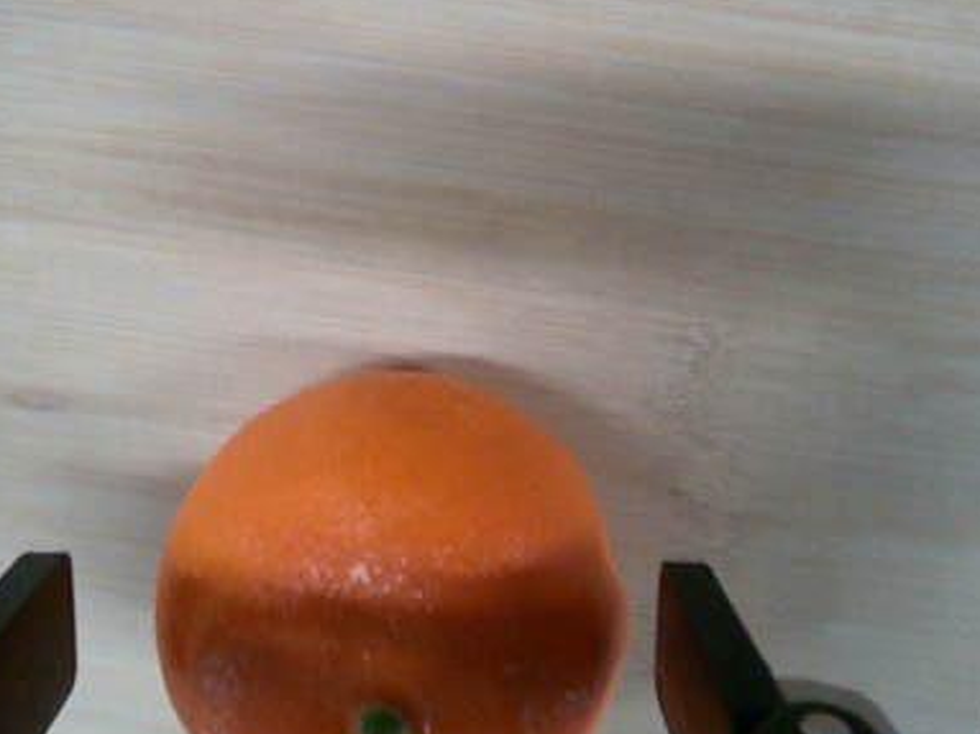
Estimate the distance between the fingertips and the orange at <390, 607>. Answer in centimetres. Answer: The orange at <390, 607> is 2.9 centimetres away.
